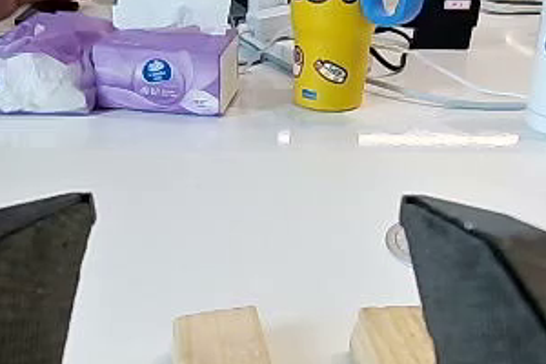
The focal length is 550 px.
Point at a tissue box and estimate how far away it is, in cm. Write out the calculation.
Pixel: (150, 70)
Edges: (165, 31), (165, 111)
Size in pixels = 111 − 31 = 80 px
True size ≈ 7.2 cm
Depth = focal length × true size ÷ size in pixels = 550 × 7.2 ÷ 80 = 49.5 cm
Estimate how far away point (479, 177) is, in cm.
39.0
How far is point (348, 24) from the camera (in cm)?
47.9
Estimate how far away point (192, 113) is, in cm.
50.0
